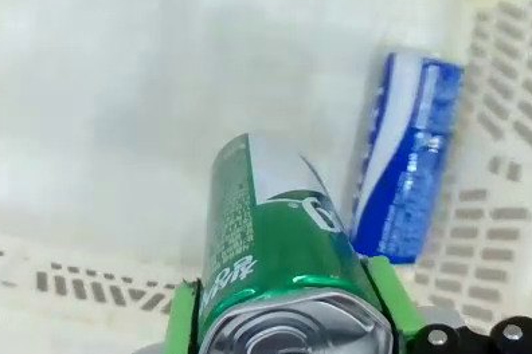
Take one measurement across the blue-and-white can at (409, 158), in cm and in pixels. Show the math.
Physical size ≈ 4.8 cm
Edge pixels: (367, 149), (442, 166)
Size in pixels = √((442 - 367)² + (166 - 149)²) = 77 px
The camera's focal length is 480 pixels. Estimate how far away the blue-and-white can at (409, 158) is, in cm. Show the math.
Distance = focal length · physical size / size in pixels = 480 · 4.8 / 77 = 29.9 cm
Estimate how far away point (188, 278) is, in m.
0.31
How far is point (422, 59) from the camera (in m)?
0.28
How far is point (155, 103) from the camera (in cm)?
30.4
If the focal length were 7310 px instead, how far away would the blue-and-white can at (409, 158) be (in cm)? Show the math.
Distance = focal length · physical size / size in pixels = 7310 · 4.8 / 77 = 455.7 cm
